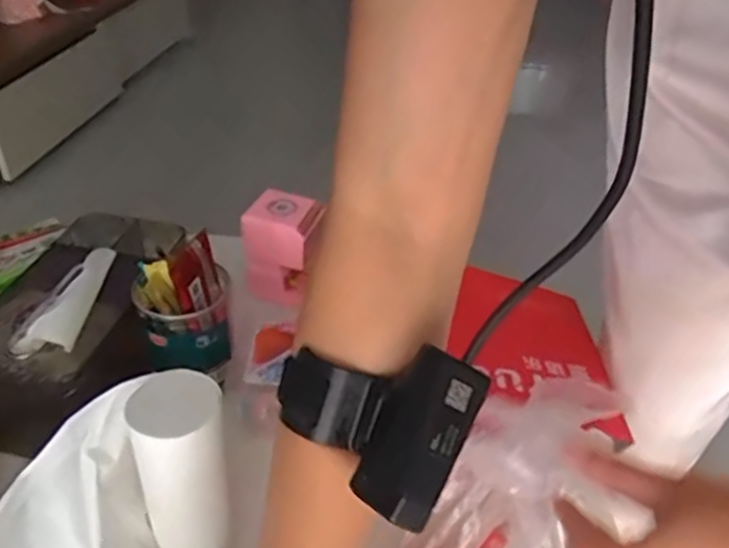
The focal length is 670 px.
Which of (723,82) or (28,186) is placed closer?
(723,82)

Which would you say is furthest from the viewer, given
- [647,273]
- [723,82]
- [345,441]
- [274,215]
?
[274,215]

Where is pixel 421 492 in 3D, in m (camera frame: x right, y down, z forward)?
(0.022, 0.086, 0.265)

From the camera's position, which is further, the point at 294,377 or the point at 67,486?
the point at 67,486

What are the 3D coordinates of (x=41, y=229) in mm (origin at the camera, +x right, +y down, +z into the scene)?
(-363, -50, 747)

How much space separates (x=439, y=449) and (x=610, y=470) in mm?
97

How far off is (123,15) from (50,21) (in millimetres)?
302

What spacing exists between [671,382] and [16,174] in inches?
65.73

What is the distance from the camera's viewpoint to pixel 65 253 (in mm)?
644

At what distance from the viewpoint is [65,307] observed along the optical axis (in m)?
0.556

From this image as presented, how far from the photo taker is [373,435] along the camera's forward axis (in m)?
0.287

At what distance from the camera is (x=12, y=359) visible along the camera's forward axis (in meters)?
0.534

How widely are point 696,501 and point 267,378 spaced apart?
0.365 metres

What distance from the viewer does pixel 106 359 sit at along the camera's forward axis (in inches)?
22.30

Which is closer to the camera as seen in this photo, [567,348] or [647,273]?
[647,273]

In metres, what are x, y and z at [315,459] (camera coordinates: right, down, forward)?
(-0.022, 0.083, 0.300)

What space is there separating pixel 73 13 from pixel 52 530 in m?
1.967

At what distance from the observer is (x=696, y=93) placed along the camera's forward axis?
44.7 cm

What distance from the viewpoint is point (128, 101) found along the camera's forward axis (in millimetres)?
2230

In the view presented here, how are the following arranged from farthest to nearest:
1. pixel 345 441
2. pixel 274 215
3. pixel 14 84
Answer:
pixel 14 84 → pixel 274 215 → pixel 345 441

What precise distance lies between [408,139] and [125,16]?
2.246 m

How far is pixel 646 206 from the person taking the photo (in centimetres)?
49.0

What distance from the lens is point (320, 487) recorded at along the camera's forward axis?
0.299 metres
